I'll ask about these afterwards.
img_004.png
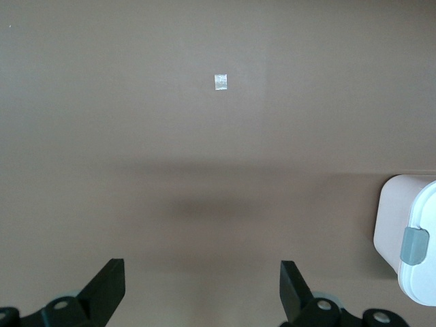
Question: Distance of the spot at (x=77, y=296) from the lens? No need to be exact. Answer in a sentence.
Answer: The scene depth at the spot at (x=77, y=296) is 11 cm.

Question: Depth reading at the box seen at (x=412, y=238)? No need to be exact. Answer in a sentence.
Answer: Seen from the camera, the box seen at (x=412, y=238) lies at a depth of 45 cm.

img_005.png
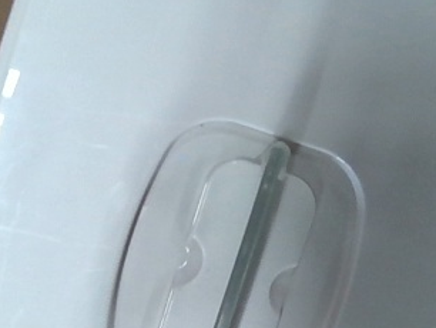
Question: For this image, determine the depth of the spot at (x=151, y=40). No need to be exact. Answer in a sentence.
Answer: From where the picture was taken, the spot at (x=151, y=40) is about 23 cm away.

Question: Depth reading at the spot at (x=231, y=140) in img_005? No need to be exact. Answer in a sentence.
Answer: As far as I can tell, the spot at (x=231, y=140) in img_005 is 24 cm from the camera.

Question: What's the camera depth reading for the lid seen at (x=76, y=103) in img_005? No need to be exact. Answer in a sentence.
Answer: The lid seen at (x=76, y=103) in img_005 is at a depth of 23 cm.

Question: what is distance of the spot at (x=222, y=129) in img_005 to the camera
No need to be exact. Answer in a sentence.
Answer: The camera sees the spot at (x=222, y=129) in img_005 at a depth of 24 cm.

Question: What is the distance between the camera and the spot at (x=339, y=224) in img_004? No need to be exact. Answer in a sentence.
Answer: The spot at (x=339, y=224) in img_004 has a depth from the camera of 60 cm.

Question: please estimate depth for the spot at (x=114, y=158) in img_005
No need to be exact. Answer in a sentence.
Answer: The picture puts the spot at (x=114, y=158) in img_005 at a depth of 23 cm.

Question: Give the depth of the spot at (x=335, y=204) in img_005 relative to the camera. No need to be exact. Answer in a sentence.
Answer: The depth of the spot at (x=335, y=204) in img_005 is 25 cm.

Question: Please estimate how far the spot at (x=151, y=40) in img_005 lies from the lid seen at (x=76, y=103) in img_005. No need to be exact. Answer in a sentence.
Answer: Going straight from the spot at (x=151, y=40) in img_005 to the lid seen at (x=76, y=103) in img_005 covers 4 cm.

